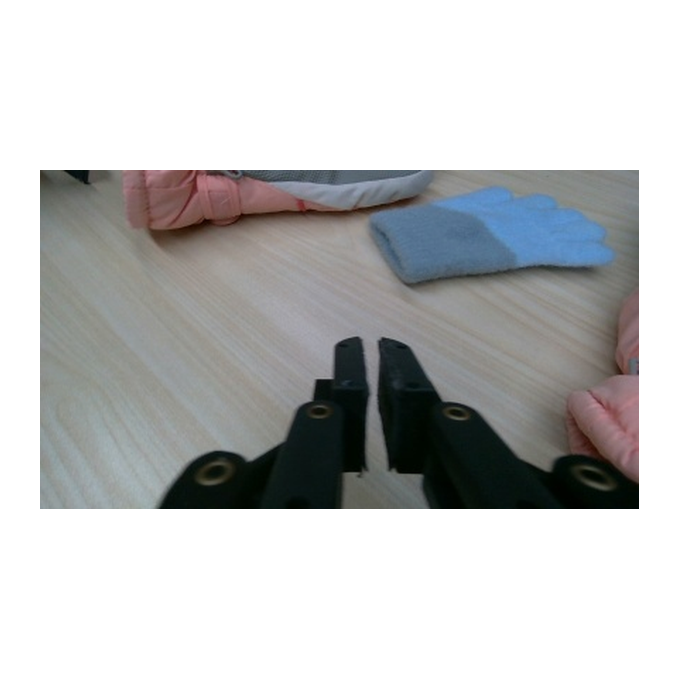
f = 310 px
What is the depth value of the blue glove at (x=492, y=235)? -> Approx. 17.9 cm
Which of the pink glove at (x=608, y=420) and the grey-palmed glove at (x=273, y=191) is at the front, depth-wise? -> The pink glove
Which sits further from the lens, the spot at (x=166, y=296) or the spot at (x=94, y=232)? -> The spot at (x=94, y=232)
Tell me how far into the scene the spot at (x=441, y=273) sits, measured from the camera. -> Approx. 17.0 cm
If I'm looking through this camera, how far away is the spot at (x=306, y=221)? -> Approx. 20.3 cm
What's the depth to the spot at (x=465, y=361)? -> Approx. 15.0 cm
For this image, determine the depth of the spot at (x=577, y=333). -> Approx. 15.7 cm
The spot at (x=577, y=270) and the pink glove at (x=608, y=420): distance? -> Approx. 10.7 cm
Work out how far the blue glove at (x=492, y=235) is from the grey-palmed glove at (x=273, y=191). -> Approx. 13.3 cm
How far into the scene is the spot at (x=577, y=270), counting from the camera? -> Approx. 18.0 cm
